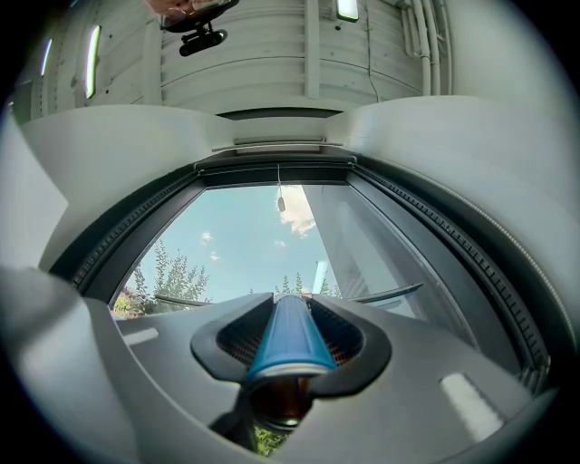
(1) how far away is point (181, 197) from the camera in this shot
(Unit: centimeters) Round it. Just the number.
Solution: 39
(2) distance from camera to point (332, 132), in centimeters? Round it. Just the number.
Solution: 87
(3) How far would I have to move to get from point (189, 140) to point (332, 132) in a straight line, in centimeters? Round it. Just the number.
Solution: 90
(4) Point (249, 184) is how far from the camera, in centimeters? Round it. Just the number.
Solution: 55
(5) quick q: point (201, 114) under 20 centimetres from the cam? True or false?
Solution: false
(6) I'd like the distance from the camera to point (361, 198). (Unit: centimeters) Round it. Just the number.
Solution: 47
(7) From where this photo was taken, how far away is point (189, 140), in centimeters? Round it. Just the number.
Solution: 45
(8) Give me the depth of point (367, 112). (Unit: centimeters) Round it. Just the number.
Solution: 44
